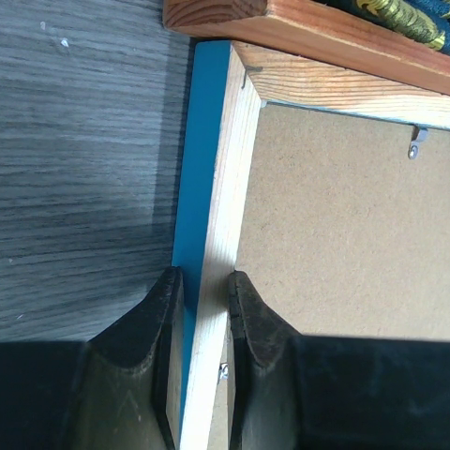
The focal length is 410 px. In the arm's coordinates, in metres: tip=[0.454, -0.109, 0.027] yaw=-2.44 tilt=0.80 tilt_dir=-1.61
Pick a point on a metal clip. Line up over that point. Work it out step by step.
Metal clip: at (420, 131)
Spot straight below the gripper: (201, 276)
Error right in the picture ~ 0.124 m
Error up in the picture ~ 0.048 m
Picture right, in the arm's axes = (cos(yaw), sin(yaw)) = (cos(-2.44), sin(-2.44)) = (-0.764, -0.645)
Picture up, in the arm's axes = (-sin(yaw), cos(yaw)) = (0.645, -0.764)
Move = error right * picture right + error up * picture up = 0.124 * (-0.764, -0.645) + 0.048 * (0.645, -0.764) = (-0.064, -0.117) m
Target = tip + move = (0.454, -0.109) + (-0.064, -0.117) = (0.390, -0.226) m
Distance to move = sqrt((-0.064)**2 + (-0.117)**2) = 0.133 m
Already lined up (within 0.02 m)? 0.133 >= 0.02, so no
